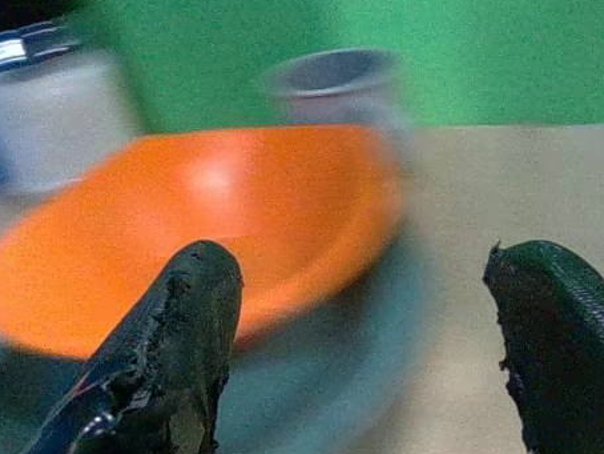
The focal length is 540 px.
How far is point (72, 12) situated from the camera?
40.7 cm

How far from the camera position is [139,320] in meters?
0.072

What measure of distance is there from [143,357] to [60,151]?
388 mm

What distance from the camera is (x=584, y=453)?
6.8cm

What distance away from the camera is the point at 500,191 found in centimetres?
33.8

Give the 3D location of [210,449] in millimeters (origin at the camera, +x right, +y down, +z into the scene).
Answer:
(-13, 32, 81)

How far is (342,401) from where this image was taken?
185 mm

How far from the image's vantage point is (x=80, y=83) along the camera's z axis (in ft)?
1.345

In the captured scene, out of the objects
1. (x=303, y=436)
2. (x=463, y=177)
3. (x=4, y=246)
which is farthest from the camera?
(x=463, y=177)

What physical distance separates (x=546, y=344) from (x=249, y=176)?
0.823 feet

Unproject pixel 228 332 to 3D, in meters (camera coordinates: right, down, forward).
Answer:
(-0.012, 0.018, 0.093)

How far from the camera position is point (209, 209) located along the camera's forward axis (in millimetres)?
319

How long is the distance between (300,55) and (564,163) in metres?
0.207

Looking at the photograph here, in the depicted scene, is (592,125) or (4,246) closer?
(4,246)

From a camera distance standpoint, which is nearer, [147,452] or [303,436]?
[147,452]

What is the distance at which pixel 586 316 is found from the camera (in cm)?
7.0

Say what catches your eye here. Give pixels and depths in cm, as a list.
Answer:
- orange bowl (197,216): 31.9 cm

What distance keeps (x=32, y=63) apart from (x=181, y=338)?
384mm
